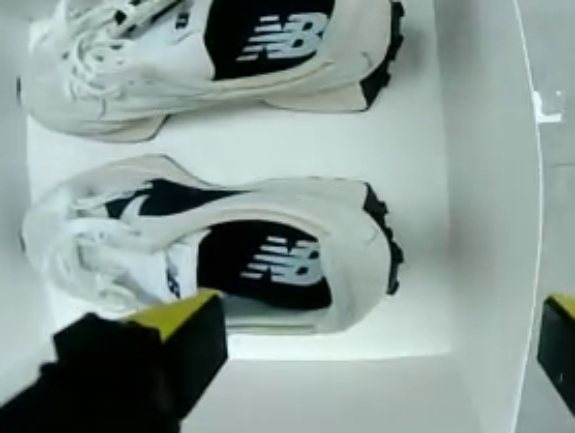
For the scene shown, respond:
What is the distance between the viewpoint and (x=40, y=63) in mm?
273

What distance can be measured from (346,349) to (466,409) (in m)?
0.107

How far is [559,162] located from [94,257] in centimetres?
108.8

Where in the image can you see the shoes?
[214,251]

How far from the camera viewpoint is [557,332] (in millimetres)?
85

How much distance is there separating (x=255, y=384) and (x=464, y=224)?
0.188 meters

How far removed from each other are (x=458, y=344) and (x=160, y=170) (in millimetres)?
258

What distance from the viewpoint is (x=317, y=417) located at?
10.26 inches

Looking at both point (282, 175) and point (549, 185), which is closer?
point (282, 175)

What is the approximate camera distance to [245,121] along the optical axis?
0.311 m

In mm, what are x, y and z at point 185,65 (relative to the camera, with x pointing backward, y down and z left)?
(-211, -75, 55)

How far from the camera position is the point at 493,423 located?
0.660 feet

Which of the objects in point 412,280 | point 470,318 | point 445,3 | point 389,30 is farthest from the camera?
point 412,280

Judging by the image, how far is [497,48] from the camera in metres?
0.169

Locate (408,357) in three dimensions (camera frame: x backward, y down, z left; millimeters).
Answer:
(-320, 112, -89)

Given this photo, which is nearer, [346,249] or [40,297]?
[346,249]

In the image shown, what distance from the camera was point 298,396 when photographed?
0.287 meters

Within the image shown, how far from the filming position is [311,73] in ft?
0.689
